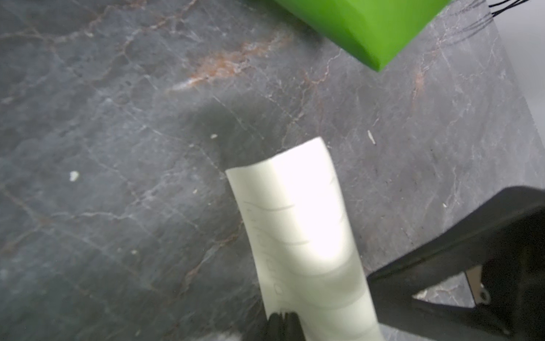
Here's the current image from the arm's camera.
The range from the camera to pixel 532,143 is 30 centimetres.
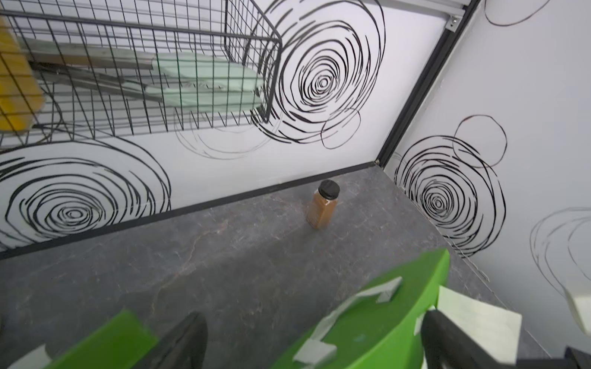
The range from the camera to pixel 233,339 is 40 centimetres.
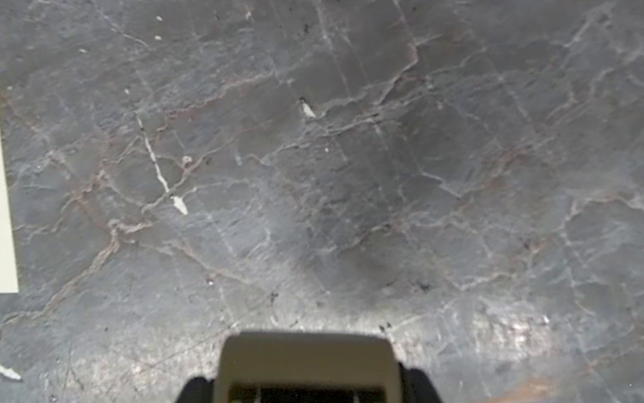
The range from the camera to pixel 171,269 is 18 centimetres.
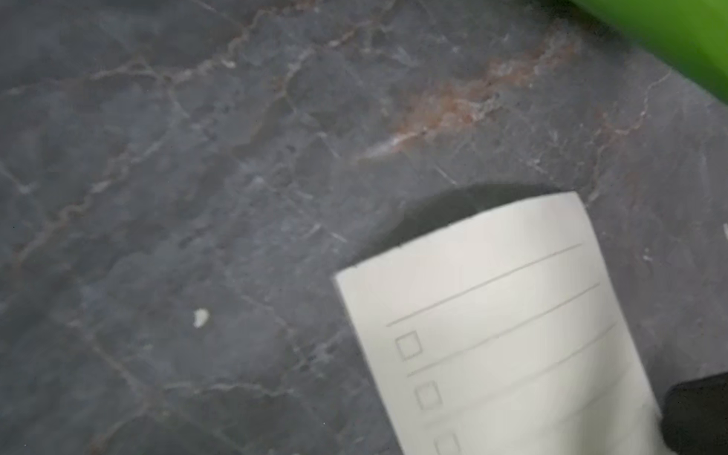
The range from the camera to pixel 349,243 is 10 centimetres.
